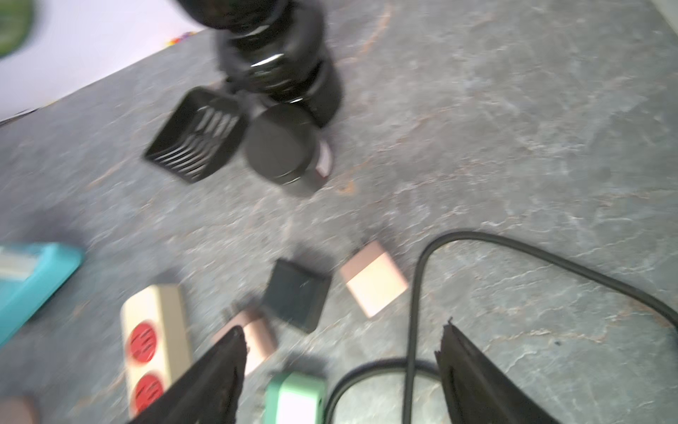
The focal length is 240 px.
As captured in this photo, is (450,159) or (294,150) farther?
(450,159)

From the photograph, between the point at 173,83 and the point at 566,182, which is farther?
the point at 173,83

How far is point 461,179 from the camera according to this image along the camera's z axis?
22.9 centimetres

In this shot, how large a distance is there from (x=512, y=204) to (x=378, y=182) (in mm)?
121

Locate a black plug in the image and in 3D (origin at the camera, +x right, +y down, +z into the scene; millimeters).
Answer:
(295, 293), at (-40, 72, 213)

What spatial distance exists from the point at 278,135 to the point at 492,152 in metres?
0.203

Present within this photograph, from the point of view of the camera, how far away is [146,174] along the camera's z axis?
1.100ft

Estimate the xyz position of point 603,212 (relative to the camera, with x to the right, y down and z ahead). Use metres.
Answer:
(0.218, 0.004, 0.196)

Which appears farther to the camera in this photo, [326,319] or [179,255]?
[179,255]

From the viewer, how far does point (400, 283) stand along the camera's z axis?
0.196 m

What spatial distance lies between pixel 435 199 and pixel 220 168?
9.64 inches

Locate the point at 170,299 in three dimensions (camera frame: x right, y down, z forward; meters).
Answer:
(-0.185, 0.094, 0.258)

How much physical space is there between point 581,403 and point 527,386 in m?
0.033

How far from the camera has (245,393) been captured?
230mm

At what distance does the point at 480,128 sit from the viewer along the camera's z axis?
0.235 m

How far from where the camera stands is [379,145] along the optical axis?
25.6cm

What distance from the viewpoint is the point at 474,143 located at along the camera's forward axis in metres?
0.233

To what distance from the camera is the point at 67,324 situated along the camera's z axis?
1.002 feet

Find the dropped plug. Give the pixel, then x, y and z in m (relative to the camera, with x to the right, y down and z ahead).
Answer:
(373, 279), at (0.028, 0.057, 0.201)
